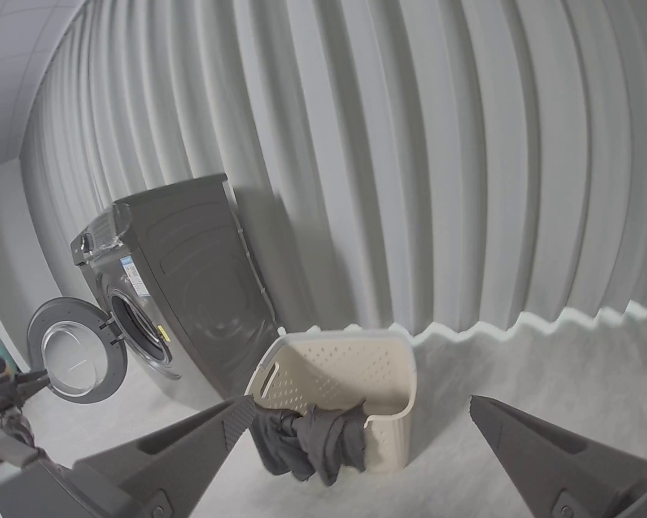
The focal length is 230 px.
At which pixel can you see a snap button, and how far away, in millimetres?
Not in the image.
